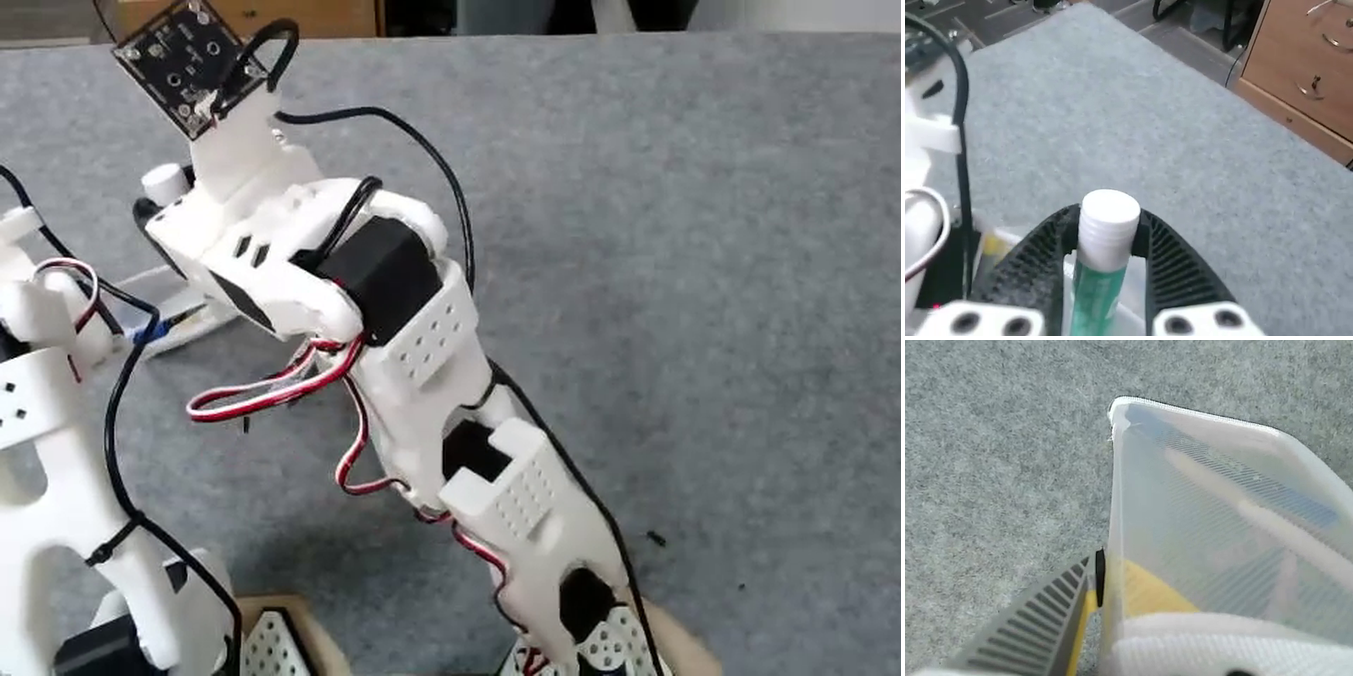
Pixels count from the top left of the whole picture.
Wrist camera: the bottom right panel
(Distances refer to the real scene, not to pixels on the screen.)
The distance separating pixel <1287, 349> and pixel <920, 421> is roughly 26 centimeters.
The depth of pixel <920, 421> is 24 centimeters.
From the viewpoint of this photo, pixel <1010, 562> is 26 centimeters away.
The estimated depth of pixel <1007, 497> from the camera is 25 centimeters.
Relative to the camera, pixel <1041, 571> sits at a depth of 26 centimeters.
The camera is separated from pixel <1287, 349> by 27 centimeters.
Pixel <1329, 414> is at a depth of 28 centimeters.
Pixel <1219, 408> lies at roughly 26 centimeters from the camera.
